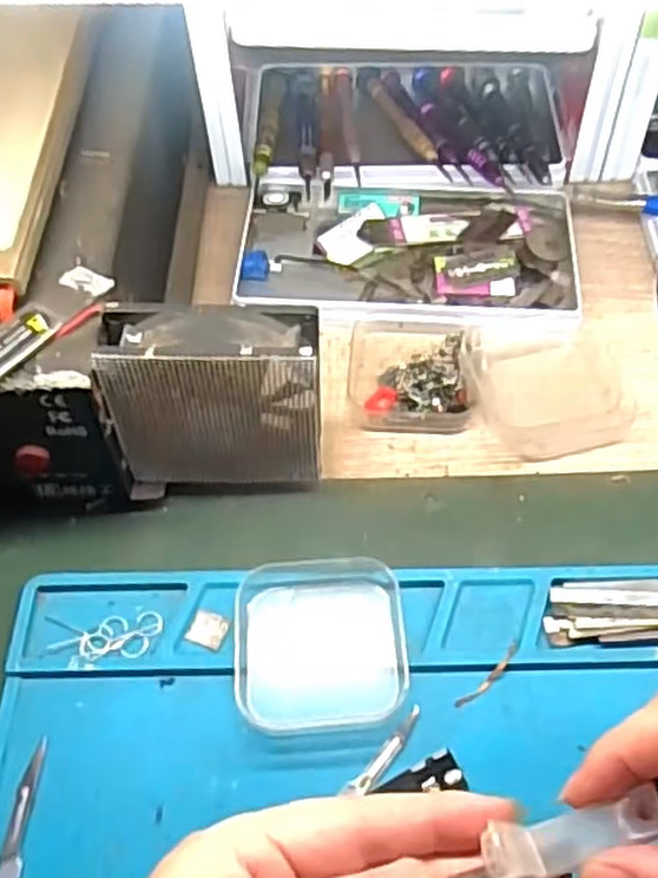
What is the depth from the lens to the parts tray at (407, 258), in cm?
44.5
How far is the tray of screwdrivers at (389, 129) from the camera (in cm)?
49.7
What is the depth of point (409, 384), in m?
0.394
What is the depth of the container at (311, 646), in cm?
32.2
